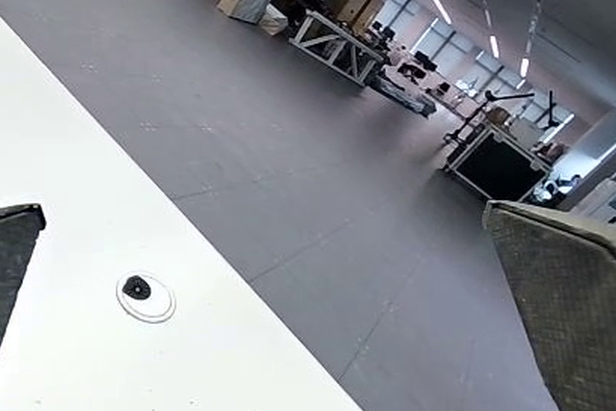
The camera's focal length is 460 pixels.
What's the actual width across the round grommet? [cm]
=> 6.1
